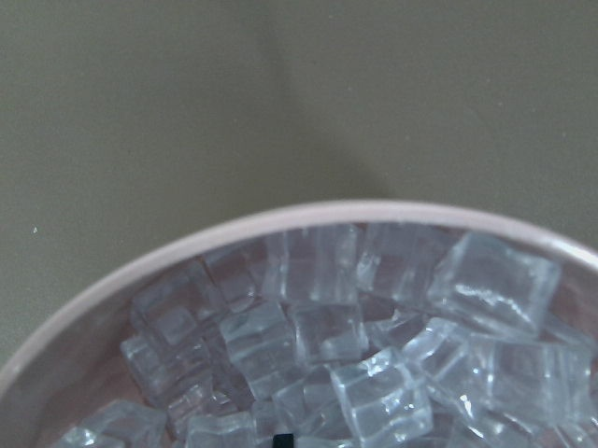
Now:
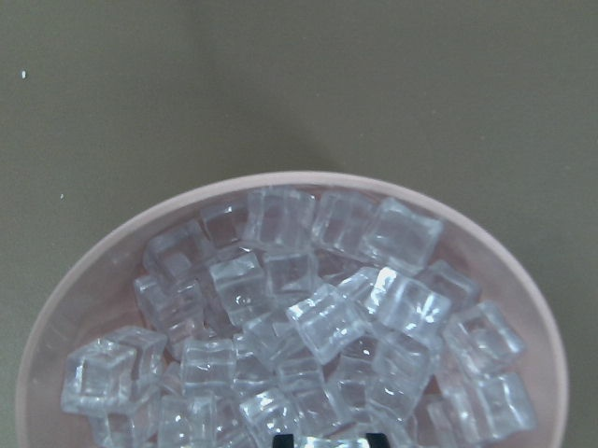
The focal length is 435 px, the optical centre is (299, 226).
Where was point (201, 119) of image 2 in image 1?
[202, 127]
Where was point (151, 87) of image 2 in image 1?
[139, 89]
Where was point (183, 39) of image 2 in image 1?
[176, 26]
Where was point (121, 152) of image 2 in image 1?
[105, 173]
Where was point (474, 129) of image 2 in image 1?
[553, 123]
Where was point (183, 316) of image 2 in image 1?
[188, 385]
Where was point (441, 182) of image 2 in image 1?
[511, 193]
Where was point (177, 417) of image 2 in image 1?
out of view
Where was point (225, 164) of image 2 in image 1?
[235, 182]
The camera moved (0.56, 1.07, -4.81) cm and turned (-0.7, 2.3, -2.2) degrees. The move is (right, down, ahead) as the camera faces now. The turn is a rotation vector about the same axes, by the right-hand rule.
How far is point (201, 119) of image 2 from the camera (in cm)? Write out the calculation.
In image 1: (202, 127)
Lens distortion: small
Without the rotation = (202, 127) rotated by (0.7, -2.3, 2.2) degrees = (187, 116)
Disparity in x = 187 - 201 = -14 px
Pixels from centre = 187 - 299 = -112 px
Depth = (focal length · move right - pixels from centre · move ahead) / disparity = (435 · 0.56 - (-112) · (-4.81)) / (-14) = (243.6 - 538.72) / (-14) = -295.12 / (-14) = 21.1 cm
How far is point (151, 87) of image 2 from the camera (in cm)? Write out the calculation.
In image 1: (139, 89)
Lens distortion: small
Without the rotation = (139, 89) rotated by (0.7, -2.3, 2.2) degrees = (124, 74)
Disparity in x = 124 - 151 = -27 px
Pixels from centre = 124 - 299 = -175 px
Depth = (focal length · move right - pixels from centre · move ahead) / disparity = (435 · 0.56 - (-175) · (-4.81)) / (-27) = (243.6 - 841.75) / (-27) = -598.15 / (-27) = 22.2 cm
